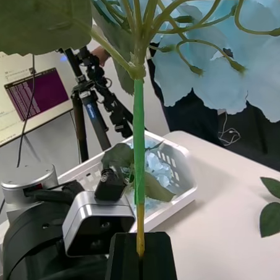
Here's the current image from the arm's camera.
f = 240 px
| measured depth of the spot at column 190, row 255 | 45.6 cm. |
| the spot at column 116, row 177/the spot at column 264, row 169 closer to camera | The spot at column 116, row 177. |
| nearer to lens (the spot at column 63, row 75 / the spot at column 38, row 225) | The spot at column 38, row 225. |
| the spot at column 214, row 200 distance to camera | 55.2 cm. |
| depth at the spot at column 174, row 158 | 59.9 cm. |
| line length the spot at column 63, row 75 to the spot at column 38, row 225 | 173.4 cm. |
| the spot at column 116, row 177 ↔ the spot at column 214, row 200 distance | 43.7 cm. |
